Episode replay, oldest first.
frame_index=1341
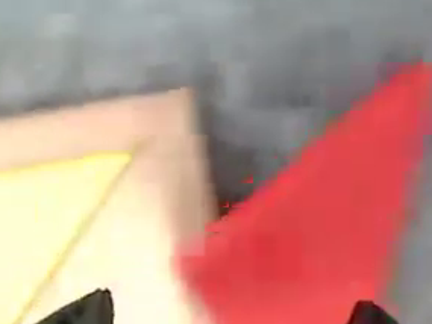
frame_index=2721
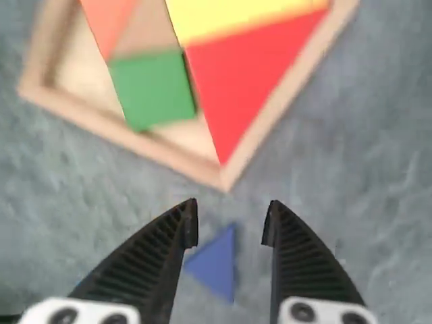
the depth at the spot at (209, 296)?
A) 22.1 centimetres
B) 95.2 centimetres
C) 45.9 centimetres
A
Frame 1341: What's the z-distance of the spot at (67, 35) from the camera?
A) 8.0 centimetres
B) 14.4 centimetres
B
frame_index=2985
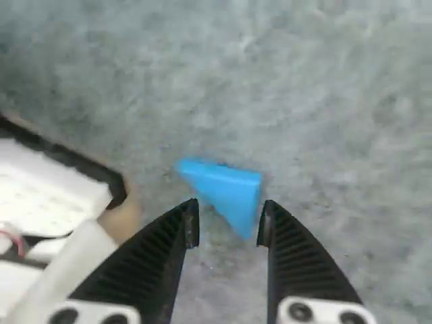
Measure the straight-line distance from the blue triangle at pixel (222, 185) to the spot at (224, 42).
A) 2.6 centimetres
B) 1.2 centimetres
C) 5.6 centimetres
C
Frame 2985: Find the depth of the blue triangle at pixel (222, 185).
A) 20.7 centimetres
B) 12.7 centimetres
B
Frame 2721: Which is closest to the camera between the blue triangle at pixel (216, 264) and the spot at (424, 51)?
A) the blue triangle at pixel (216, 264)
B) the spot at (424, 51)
B
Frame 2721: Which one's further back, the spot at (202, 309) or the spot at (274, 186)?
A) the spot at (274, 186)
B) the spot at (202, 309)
B
